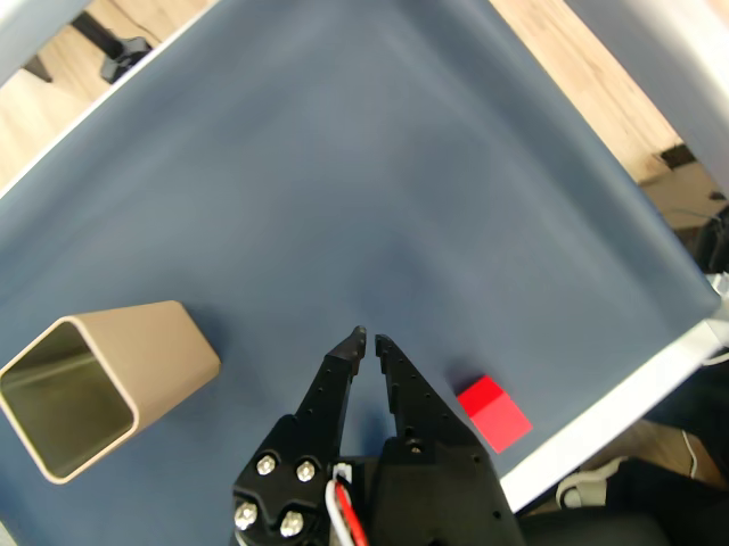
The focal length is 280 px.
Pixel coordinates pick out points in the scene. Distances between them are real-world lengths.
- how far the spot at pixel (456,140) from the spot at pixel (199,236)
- ~0.223 m.
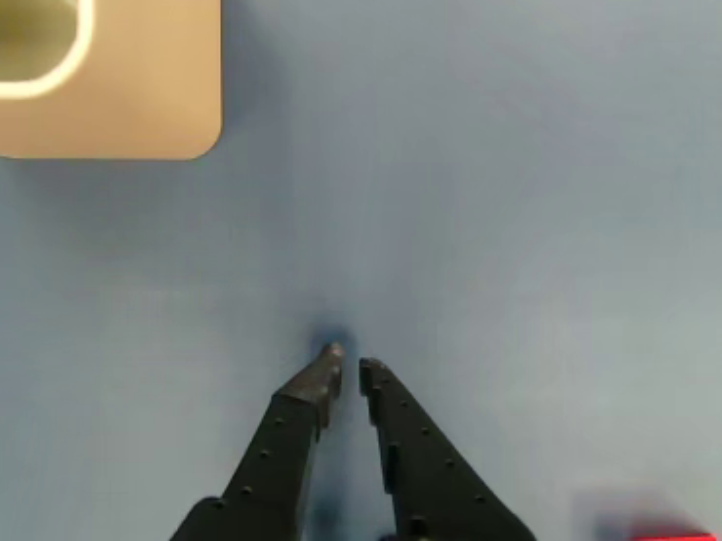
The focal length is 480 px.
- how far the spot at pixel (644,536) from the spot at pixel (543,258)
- ~0.102 m.
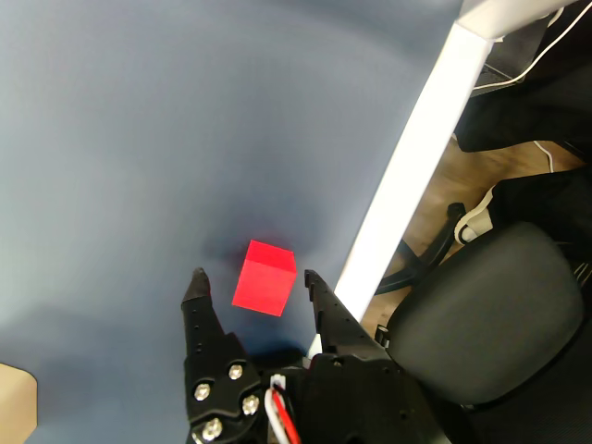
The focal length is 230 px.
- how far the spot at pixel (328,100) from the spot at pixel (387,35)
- ~0.051 m.
